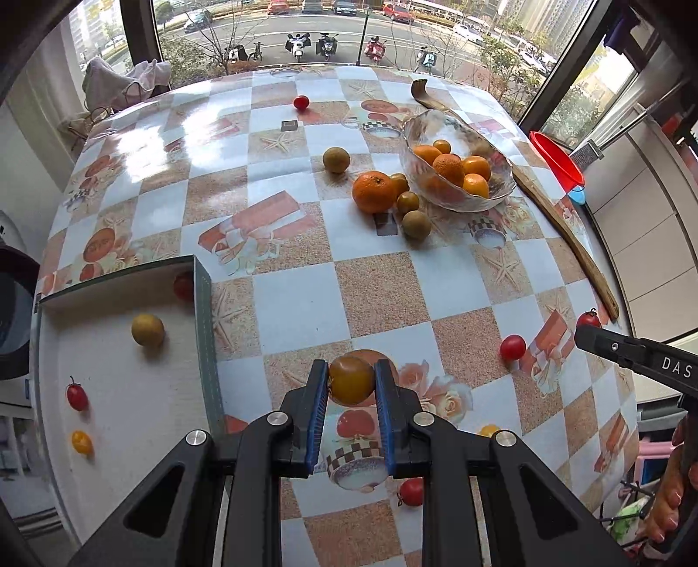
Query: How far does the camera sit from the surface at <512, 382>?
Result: 20.0 cm
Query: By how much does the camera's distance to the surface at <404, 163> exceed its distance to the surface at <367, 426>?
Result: 5.1 cm
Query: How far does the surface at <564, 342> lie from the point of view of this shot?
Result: 22.2 cm
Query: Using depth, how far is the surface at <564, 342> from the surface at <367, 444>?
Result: 23.2 cm
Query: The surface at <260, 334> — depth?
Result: 18.8 cm
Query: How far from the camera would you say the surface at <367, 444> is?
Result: 17.2 cm
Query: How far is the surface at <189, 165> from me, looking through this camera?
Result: 23.2 cm
